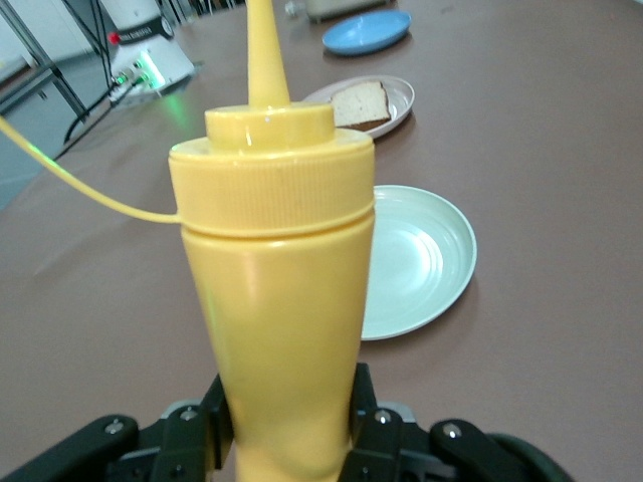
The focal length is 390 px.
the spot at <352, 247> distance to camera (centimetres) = 9.0
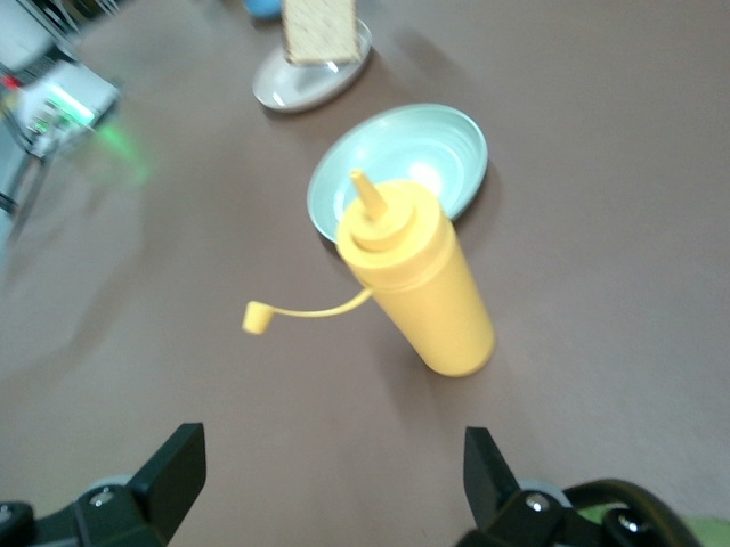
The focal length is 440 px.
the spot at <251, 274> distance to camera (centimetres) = 51.1
